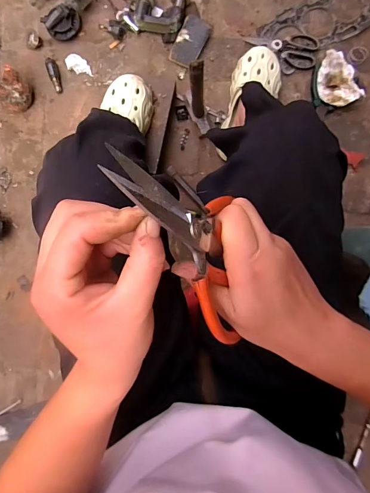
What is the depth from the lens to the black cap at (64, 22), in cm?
81.5
